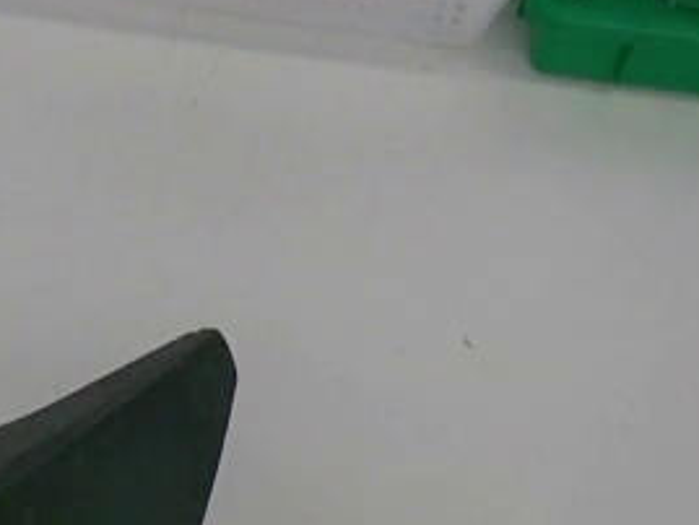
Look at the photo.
Q: How far is the spot at (x=541, y=40) to the spot at (x=645, y=279)? (Unit: cm)
A: 15.0 cm
Q: Estimate the camera's range to the spot at (x=320, y=230). (Unit: cm)
A: 52.6 cm
Q: What's the depth of the spot at (x=650, y=378) in this frame? (Unit: cm)
A: 49.2 cm
Q: depth from camera for the spot at (x=645, y=279)
(Unit: cm)
A: 52.3 cm
Q: Looking at this photo, what's the depth of the spot at (x=427, y=385)? (Unit: cm)
A: 48.4 cm
Q: Is the spot at (x=372, y=362) set back farther from the camera than the spot at (x=541, y=40)? Yes or no?
A: No
Q: Distance of the spot at (x=689, y=48) from the lens? (Unit: cm)
A: 55.3 cm
